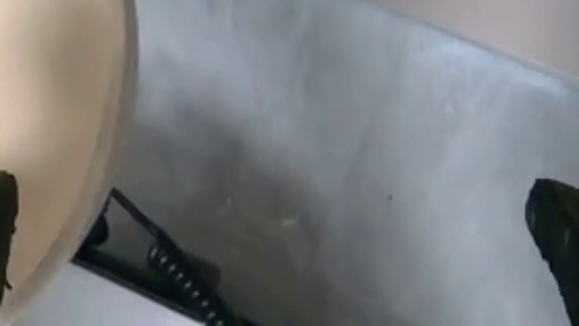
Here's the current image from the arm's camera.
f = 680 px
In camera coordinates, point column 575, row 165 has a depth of 0.708 metres.
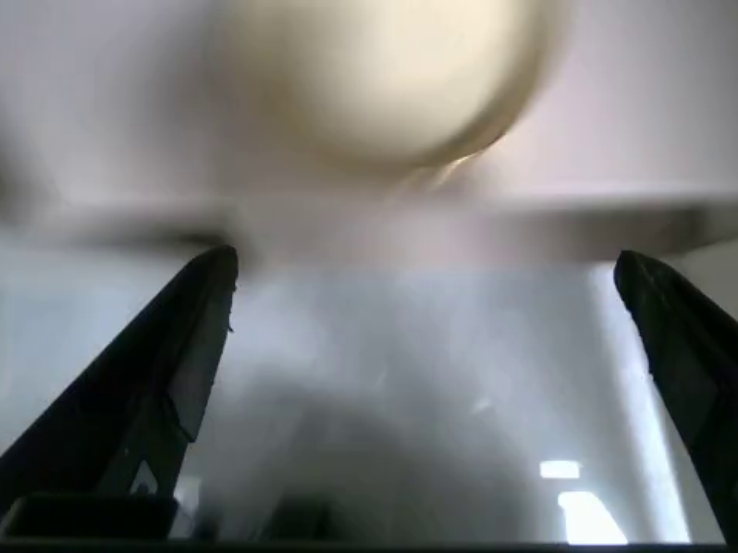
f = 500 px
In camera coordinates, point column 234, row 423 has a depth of 0.709 metres.
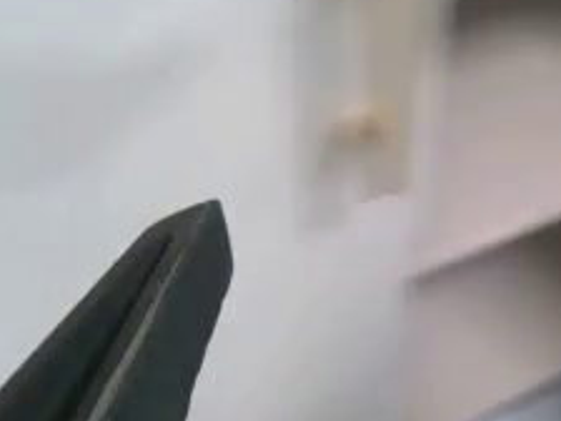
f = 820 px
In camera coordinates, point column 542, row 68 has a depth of 0.737 metres.
